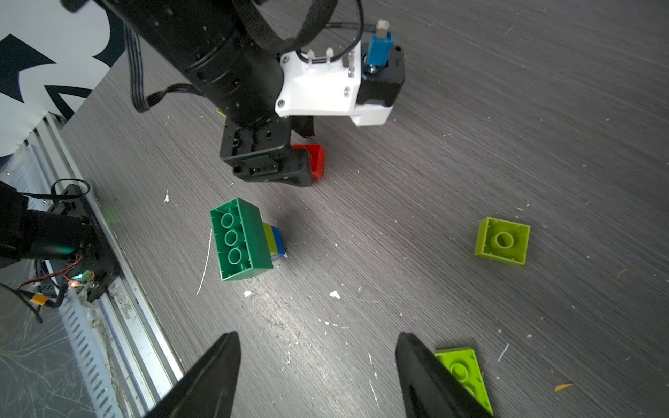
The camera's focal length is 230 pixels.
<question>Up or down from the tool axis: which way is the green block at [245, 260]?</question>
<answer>down</answer>
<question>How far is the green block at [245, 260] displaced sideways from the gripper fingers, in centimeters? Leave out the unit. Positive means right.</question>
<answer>-7.1</answer>
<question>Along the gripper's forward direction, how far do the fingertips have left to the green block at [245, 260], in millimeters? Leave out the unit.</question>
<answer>104</answer>
